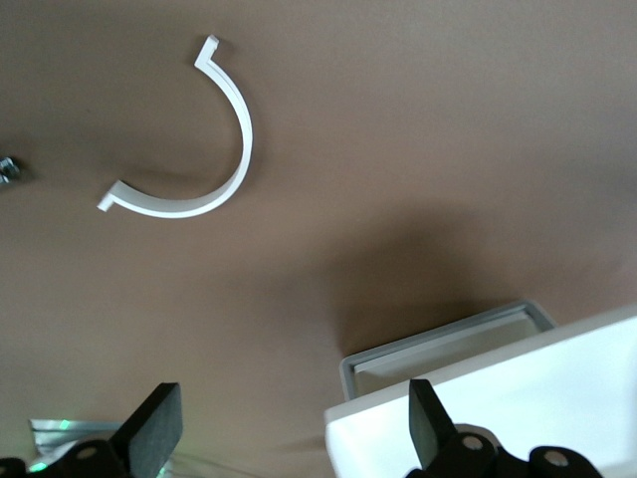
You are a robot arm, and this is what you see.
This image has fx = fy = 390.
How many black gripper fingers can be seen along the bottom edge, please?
Two

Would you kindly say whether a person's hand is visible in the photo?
No, there is no hand in view.

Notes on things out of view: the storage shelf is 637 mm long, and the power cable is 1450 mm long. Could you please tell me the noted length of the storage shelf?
637 mm

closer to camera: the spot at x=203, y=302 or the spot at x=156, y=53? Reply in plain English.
Looks like the spot at x=156, y=53.

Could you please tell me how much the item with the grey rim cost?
The photo can't show its price.

